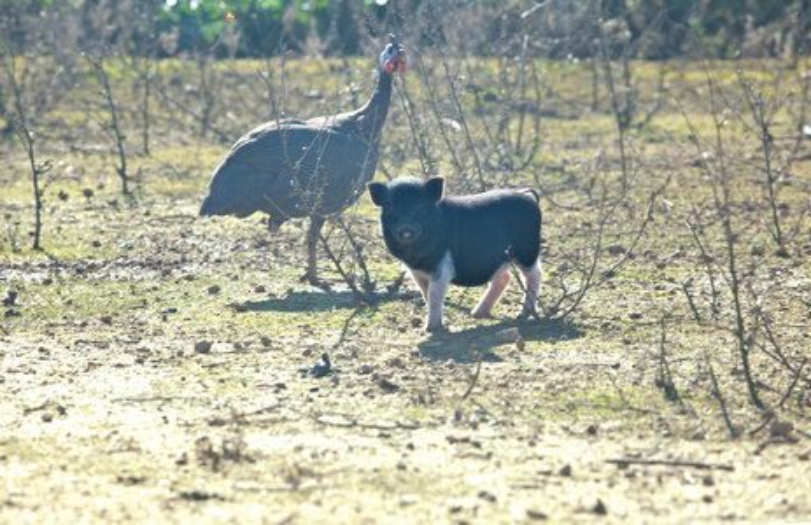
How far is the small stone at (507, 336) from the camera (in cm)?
1208.6
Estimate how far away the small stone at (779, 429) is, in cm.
907.0
